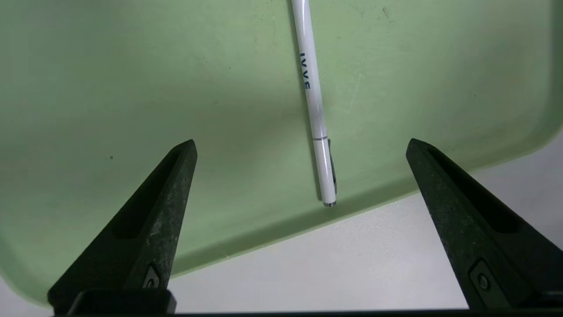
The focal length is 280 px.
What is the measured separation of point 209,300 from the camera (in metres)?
0.211

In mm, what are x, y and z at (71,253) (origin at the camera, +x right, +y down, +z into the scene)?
(-138, 64, 186)

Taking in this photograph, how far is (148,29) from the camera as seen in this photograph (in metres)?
0.153

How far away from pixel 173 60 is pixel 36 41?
0.229 feet

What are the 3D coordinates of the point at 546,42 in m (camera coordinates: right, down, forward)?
(0.170, -0.072, 0.179)

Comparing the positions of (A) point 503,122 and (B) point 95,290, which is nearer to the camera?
(B) point 95,290

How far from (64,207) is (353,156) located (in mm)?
187

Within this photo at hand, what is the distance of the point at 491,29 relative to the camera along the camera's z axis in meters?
0.173

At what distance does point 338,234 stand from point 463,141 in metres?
0.108

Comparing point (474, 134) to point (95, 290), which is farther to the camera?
point (474, 134)

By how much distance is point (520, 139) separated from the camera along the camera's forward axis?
19.8 cm

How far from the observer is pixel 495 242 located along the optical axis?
0.071 m

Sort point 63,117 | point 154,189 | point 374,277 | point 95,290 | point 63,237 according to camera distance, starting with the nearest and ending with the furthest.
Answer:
point 95,290 < point 154,189 < point 63,117 < point 63,237 < point 374,277

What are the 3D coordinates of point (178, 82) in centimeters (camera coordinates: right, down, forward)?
(-5.8, -4.2, 16.2)

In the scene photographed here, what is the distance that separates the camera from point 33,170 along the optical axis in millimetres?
168

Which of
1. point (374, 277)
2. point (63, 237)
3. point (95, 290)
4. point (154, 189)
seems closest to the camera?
point (95, 290)

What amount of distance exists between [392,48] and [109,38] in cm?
16.0

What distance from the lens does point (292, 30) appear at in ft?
0.526

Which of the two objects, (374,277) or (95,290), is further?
(374,277)

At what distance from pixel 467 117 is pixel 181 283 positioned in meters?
0.230

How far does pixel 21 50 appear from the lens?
0.149 metres

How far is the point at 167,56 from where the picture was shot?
0.517 ft

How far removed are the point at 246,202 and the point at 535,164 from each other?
0.212 meters
